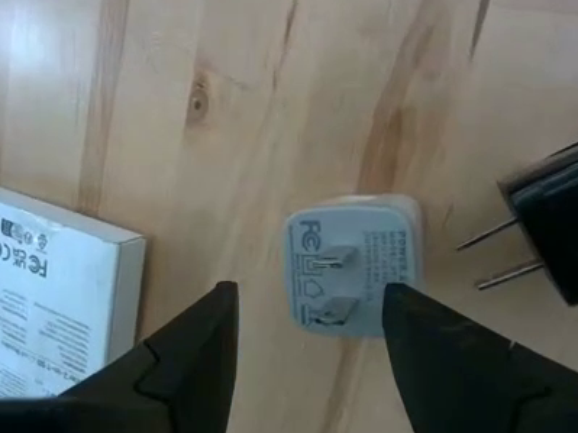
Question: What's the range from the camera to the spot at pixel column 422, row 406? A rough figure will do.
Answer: about 3 in

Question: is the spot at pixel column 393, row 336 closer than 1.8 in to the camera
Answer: nope

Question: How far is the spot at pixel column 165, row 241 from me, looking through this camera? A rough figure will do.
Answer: about 7 in

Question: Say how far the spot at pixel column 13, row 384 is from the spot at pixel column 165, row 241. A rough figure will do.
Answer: about 4 in

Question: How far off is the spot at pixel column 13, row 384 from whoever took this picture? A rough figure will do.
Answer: about 8 in

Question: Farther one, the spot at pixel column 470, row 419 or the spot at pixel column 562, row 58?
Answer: the spot at pixel column 562, row 58

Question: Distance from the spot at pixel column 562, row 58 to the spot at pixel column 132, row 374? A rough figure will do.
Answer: about 5 in

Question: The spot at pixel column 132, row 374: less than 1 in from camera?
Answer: nope

